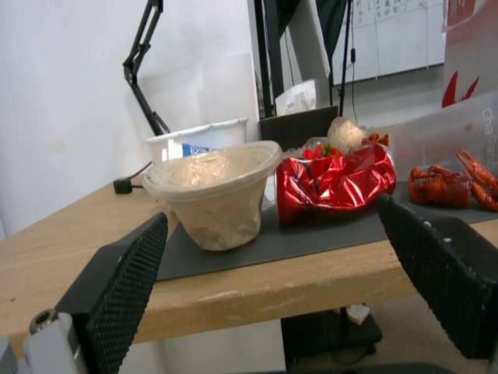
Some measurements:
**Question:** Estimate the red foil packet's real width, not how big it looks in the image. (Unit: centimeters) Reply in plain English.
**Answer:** Best guess: 6.4 centimeters.

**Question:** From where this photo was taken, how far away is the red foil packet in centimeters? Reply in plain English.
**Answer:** Around 27.1 centimeters.

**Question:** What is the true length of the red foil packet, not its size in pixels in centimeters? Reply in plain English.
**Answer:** I'd say 12.3 centimeters.

